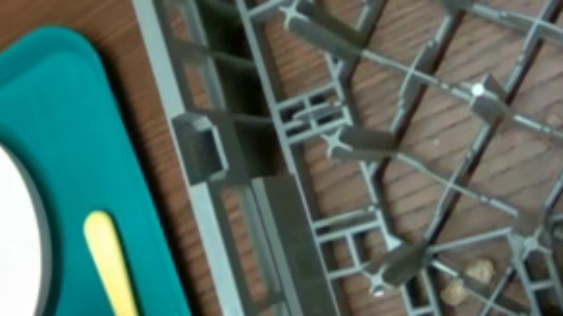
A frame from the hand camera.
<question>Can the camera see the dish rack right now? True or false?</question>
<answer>true</answer>
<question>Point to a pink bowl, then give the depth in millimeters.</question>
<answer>no pink bowl in view</answer>
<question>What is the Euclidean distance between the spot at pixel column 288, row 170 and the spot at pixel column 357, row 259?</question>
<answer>57mm</answer>
